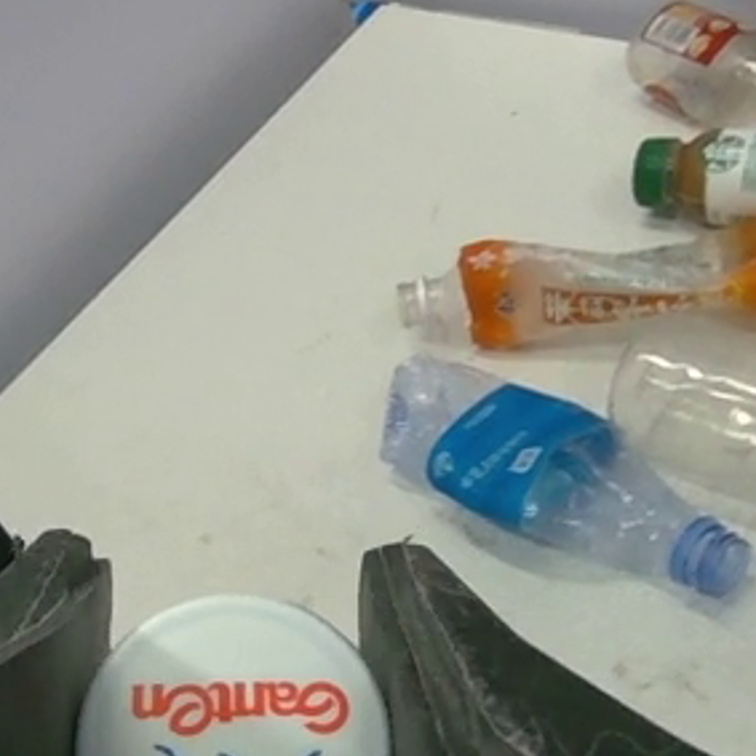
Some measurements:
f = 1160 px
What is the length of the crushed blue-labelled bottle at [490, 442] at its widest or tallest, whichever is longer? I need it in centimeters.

18.9

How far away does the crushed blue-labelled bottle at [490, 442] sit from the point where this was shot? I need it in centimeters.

57.1

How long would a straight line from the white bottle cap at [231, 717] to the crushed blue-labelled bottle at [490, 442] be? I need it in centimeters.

47.5

